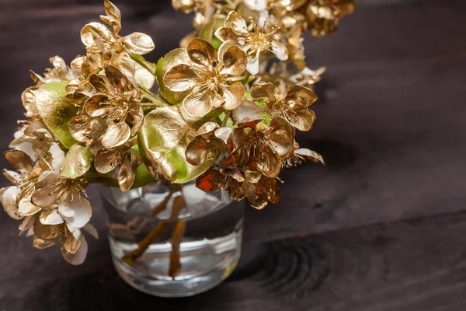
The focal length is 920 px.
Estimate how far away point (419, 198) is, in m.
0.576
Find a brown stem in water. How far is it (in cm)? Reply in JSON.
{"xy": [161, 230], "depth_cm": 46.9}
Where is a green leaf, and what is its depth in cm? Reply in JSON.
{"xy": [168, 145], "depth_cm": 39.0}
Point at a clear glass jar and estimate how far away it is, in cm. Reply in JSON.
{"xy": [195, 245], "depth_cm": 47.5}
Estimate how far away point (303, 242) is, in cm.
53.6
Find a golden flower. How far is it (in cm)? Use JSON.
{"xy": [279, 105], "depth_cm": 39.0}
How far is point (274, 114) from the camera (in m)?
0.390
